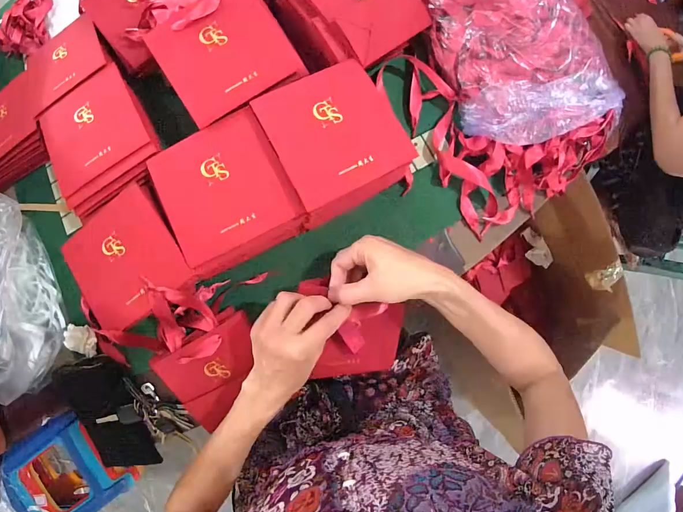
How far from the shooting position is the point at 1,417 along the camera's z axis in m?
0.29

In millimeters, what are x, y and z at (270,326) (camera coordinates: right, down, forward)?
(-66, 68, 336)

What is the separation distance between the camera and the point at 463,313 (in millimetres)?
364

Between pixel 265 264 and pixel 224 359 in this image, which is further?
pixel 265 264

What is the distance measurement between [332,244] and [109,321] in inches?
11.55

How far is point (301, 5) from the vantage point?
35.5 centimetres

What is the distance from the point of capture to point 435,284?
0.35 m

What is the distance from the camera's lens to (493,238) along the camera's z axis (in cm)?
47.3

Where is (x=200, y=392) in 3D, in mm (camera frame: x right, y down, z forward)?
(-173, 183, 416)

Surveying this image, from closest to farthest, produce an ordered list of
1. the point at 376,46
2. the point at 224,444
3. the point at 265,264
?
the point at 224,444 < the point at 376,46 < the point at 265,264

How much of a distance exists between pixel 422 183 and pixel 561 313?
0.70 metres

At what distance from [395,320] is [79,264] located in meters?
0.41

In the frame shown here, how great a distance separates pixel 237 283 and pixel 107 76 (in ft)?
1.08

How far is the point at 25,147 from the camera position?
34.4cm

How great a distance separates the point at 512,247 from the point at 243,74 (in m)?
0.73

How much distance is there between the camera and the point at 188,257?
365mm

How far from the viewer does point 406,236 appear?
46.7cm

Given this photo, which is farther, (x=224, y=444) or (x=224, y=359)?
(x=224, y=359)

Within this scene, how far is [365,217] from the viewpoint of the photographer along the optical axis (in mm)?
467

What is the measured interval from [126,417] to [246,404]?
21.4 centimetres

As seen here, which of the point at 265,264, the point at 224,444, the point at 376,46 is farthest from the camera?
the point at 265,264

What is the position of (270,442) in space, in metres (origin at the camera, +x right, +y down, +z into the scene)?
(-0.091, 0.287, 0.485)

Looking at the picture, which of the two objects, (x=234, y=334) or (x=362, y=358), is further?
(x=362, y=358)
